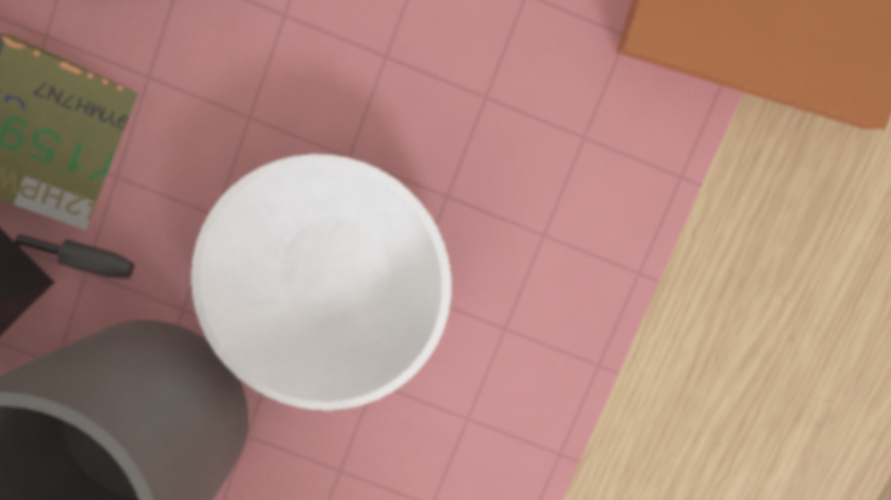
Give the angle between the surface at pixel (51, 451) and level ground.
88°
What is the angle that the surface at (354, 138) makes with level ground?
0°
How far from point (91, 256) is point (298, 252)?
3.0 in
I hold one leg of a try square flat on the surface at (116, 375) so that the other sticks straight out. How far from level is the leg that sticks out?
1°
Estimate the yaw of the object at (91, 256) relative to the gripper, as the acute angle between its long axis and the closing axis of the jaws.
18°
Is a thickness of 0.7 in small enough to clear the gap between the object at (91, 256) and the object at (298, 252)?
yes
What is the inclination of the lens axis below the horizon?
81°
